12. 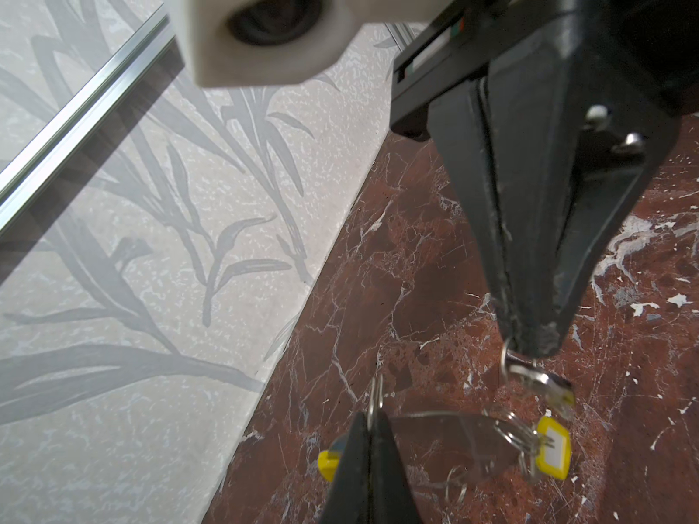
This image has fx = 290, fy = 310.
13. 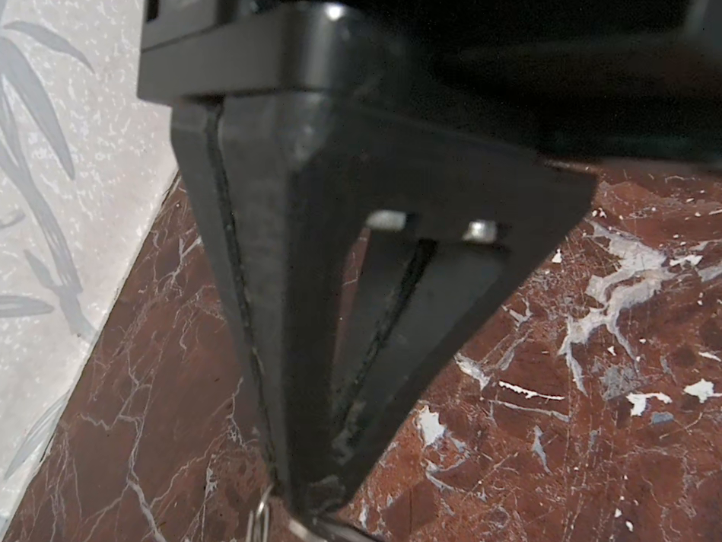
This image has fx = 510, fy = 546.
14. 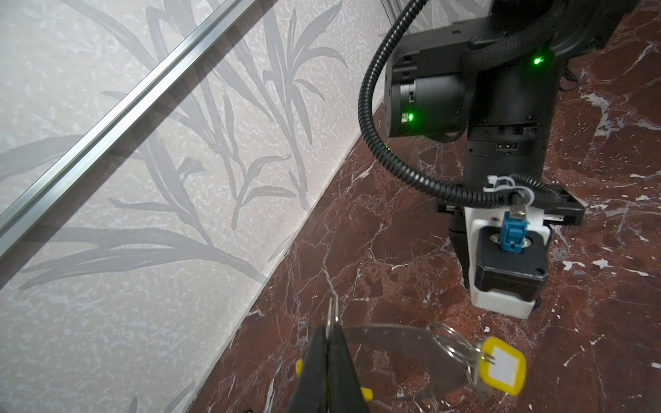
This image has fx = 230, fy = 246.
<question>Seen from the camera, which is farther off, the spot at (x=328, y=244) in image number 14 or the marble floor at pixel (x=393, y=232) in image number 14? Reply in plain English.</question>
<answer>Checking the spot at (x=328, y=244) in image number 14 against the marble floor at pixel (x=393, y=232) in image number 14, the farther from the camera turns out to be the spot at (x=328, y=244) in image number 14.</answer>
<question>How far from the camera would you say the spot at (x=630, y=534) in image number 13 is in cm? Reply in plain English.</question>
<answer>From the lens, the spot at (x=630, y=534) in image number 13 is about 25.4 cm away.</answer>
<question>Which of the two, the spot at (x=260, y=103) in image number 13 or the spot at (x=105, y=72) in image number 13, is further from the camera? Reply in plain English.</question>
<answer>Out of the spot at (x=260, y=103) in image number 13 and the spot at (x=105, y=72) in image number 13, the one further from the camera is the spot at (x=105, y=72) in image number 13.</answer>
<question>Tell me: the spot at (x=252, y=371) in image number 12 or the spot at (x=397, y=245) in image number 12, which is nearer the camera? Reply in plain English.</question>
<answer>Comparing how far the spot at (x=252, y=371) in image number 12 and the spot at (x=397, y=245) in image number 12 are from the camera, the nearer is the spot at (x=397, y=245) in image number 12.</answer>
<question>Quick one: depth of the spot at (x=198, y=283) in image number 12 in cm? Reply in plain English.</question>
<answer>The camera is separated from the spot at (x=198, y=283) in image number 12 by 49.8 cm.</answer>
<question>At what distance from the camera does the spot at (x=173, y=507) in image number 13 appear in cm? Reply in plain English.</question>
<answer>Seen from the camera, the spot at (x=173, y=507) in image number 13 lies at a depth of 35.5 cm.</answer>
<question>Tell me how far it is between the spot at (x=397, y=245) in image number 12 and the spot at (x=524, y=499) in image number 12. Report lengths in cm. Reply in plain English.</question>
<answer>The distance of the spot at (x=397, y=245) in image number 12 from the spot at (x=524, y=499) in image number 12 is about 32.0 cm.</answer>
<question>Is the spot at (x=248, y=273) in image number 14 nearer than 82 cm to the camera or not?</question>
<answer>Yes</answer>
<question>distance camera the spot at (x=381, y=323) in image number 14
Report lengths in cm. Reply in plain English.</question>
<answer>The camera sees the spot at (x=381, y=323) in image number 14 at a depth of 33.5 cm.</answer>
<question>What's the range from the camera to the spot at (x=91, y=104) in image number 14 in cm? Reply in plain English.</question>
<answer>The spot at (x=91, y=104) in image number 14 appears at a camera distance of 36.5 cm.</answer>
